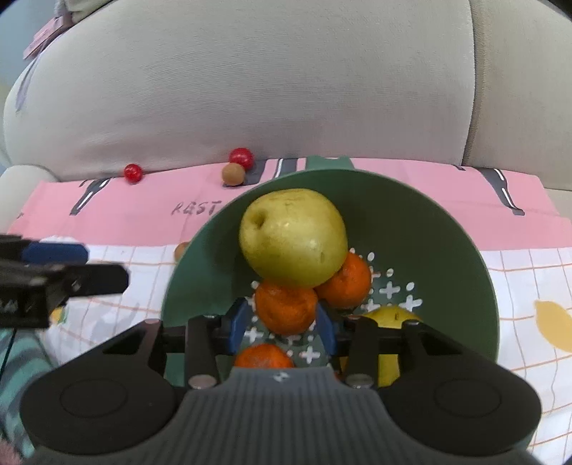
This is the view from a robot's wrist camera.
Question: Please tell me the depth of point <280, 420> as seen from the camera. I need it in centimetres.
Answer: 4.4

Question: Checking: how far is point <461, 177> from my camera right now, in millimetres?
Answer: 254

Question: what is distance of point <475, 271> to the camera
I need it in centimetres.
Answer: 12.3

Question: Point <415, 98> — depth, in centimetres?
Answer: 24.4

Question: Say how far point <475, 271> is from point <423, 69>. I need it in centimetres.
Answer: 23.0

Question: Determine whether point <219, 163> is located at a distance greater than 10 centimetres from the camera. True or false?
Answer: true

